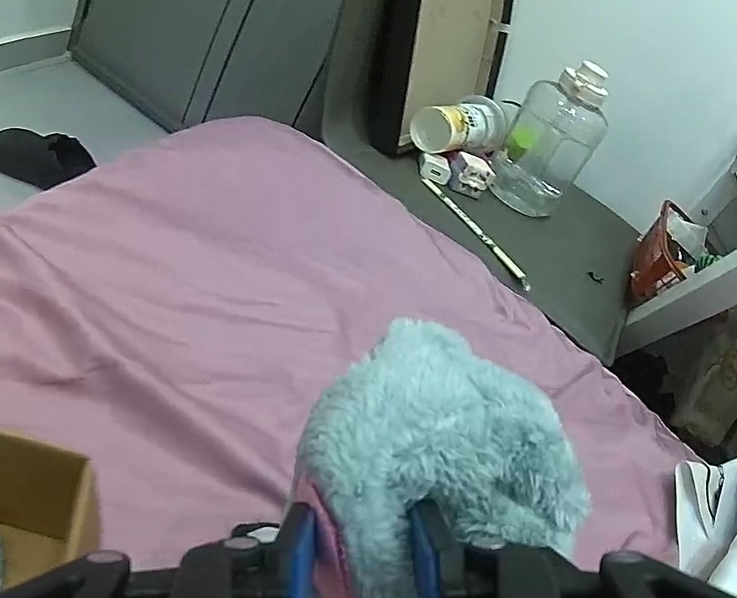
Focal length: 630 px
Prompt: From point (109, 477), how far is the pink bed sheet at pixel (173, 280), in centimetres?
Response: About 15.8 cm apart.

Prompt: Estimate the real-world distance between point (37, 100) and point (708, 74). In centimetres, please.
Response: About 135.5 cm, straight-line.

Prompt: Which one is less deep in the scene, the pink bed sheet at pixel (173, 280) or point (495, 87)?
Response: The pink bed sheet at pixel (173, 280).

